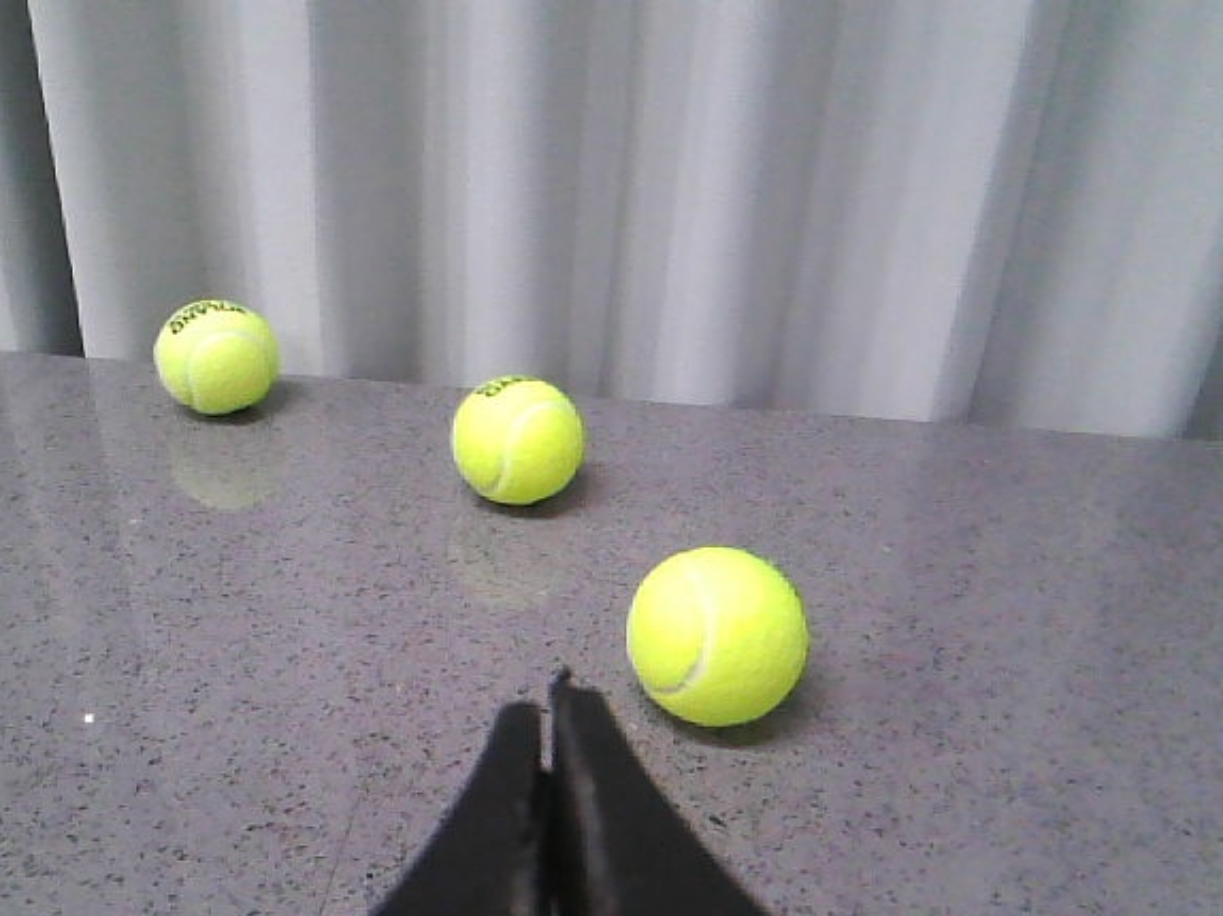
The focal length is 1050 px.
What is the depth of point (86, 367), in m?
0.685
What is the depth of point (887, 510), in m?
0.562
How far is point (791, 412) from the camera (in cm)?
67.8
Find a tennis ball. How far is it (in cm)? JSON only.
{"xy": [719, 640], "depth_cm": 36.6}
